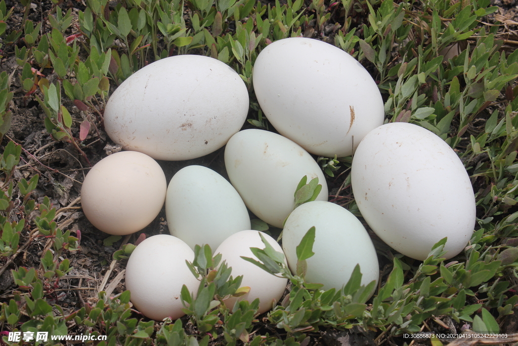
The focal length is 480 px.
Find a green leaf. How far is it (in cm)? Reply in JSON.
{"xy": [306, 245], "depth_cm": 26.5}
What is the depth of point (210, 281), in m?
0.277
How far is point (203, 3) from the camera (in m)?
0.369
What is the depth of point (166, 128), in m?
0.334
